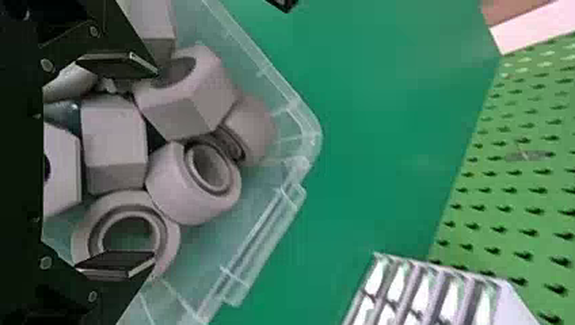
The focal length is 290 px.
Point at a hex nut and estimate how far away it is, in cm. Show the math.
Position in the image: (197, 102)
Edges: (152, 123), (223, 69)
Span in pixels = √((223 - 152)² + (123 - 69)²) = 89 px
Physical span ≈ 8.4 cm
Depth = focal length · physical span / span in pixels = 290 · 8.4 / 89 = 27.4 cm
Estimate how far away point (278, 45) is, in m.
0.484
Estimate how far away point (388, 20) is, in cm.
64.2
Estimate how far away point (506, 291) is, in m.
0.380
